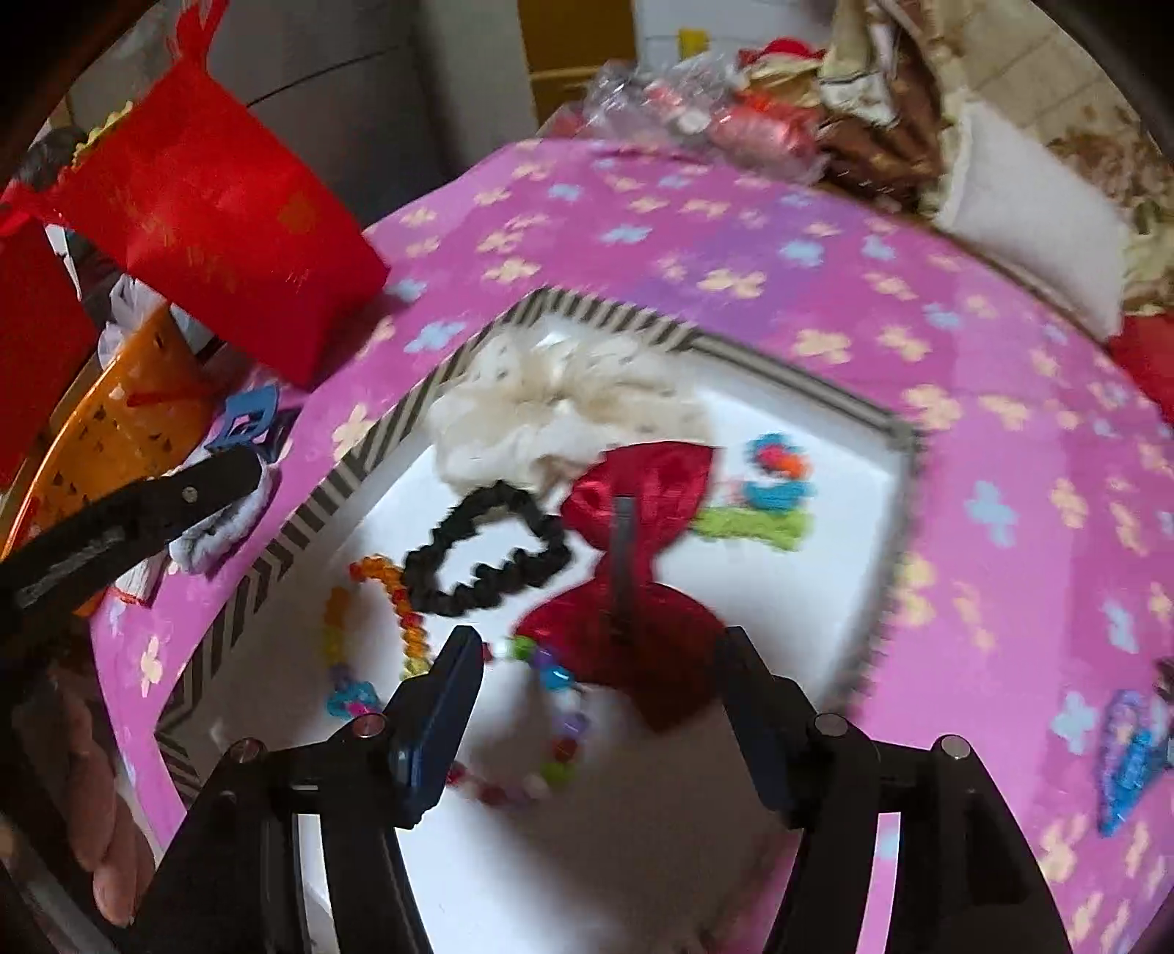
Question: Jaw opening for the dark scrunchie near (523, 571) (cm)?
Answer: 4.5 cm

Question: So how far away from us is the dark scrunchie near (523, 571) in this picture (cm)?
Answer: 17.9 cm

